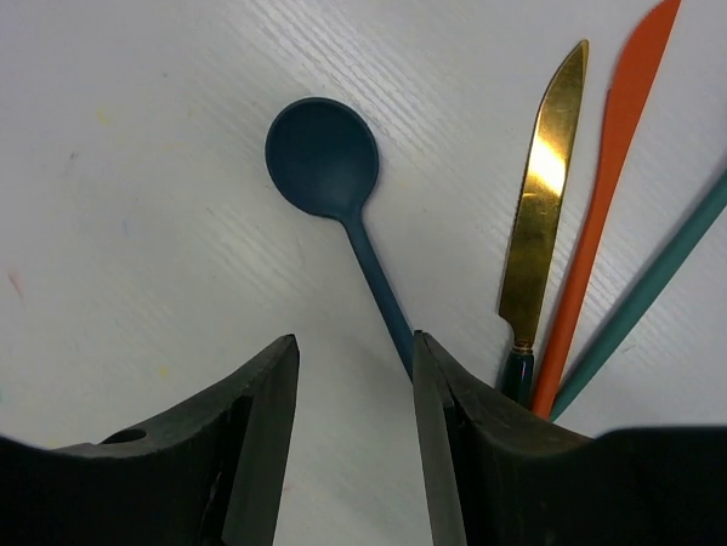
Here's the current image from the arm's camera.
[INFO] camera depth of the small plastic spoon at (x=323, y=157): 179 mm
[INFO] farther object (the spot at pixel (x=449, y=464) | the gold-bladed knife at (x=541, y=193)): The gold-bladed knife at (x=541, y=193)
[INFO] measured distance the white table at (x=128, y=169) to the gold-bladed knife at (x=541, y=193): 166 mm
